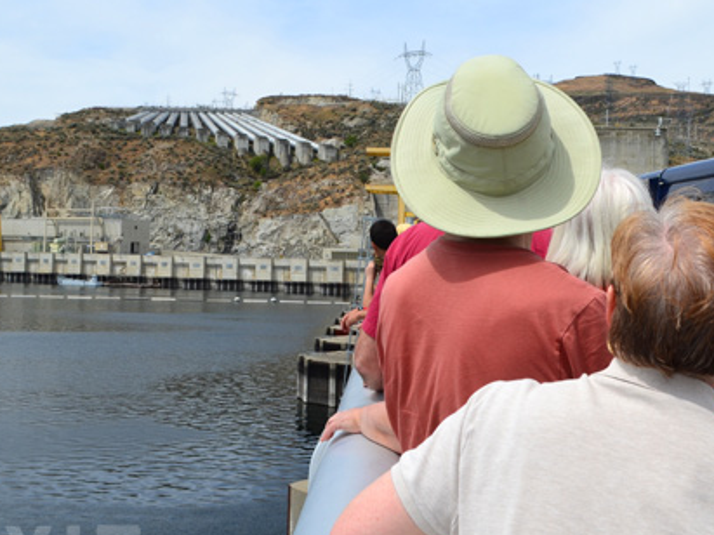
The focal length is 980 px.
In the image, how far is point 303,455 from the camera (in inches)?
671

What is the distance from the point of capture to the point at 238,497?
562 inches

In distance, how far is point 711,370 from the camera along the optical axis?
1924 millimetres

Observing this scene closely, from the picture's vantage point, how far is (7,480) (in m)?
15.1

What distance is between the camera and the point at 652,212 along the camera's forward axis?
84.4 inches

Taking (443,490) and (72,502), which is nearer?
(443,490)

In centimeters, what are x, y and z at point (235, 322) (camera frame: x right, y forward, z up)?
(-693, 5637, -312)

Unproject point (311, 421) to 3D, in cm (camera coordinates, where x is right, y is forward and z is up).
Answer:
(-92, 2015, -315)

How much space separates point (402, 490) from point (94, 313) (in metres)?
61.4

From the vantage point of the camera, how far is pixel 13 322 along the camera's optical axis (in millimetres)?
51183

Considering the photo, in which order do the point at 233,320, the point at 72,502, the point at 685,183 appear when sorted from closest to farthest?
1. the point at 685,183
2. the point at 72,502
3. the point at 233,320

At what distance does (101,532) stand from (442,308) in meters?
10.9

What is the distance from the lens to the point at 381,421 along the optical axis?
11.6 feet

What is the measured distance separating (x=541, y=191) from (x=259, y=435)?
54.2 feet

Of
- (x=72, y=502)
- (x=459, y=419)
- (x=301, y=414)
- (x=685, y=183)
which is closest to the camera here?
(x=459, y=419)

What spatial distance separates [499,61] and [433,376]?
969mm

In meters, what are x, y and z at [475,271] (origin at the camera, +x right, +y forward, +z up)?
(0.36, 2.92, -0.01)

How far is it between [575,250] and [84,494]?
40.9 feet

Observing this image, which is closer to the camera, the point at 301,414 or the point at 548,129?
the point at 548,129

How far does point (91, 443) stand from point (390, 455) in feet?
51.5

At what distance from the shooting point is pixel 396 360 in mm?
3062

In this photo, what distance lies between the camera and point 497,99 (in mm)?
2841

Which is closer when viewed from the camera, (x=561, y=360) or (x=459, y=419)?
(x=459, y=419)
